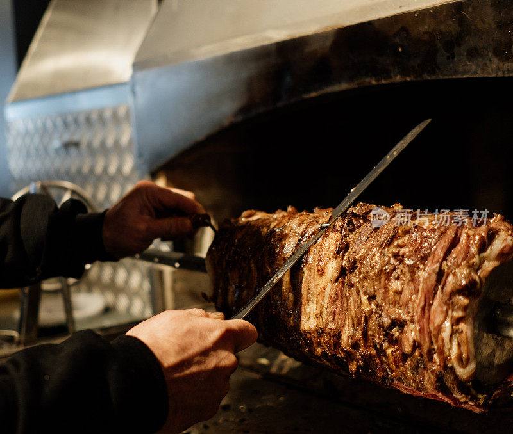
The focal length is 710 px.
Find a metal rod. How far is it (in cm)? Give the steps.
Pixel: (174, 260)
Opposite edges: (135, 255), (204, 265)
Size in pixels = √((204 - 135)² + (265 - 255)²) = 70 px
Actual size ≈ 13.7 cm
Depth = focal length × actual size / size in pixels = 710 × 13.7 / 70 = 139.0 cm
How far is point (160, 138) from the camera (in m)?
1.508
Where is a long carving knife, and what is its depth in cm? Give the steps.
Pixel: (333, 217)
Opposite edges: (235, 319), (428, 119)
Size in pixels = √((428 - 235)² + (319 - 119)²) = 278 px
Actual size ≈ 42.0 cm
Depth = focal length × actual size / size in pixels = 710 × 42.0 / 278 = 107.3 cm
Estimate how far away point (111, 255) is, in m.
1.394
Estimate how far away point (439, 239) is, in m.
0.966
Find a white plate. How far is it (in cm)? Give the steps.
Pixel: (78, 303)
Opposite edges: (39, 312), (104, 302)
Size in pixels = √((104 - 39)² + (312 - 302)²) = 66 px
Actual size ≈ 18.5 cm
Depth = focal length × actual size / size in pixels = 710 × 18.5 / 66 = 199.0 cm
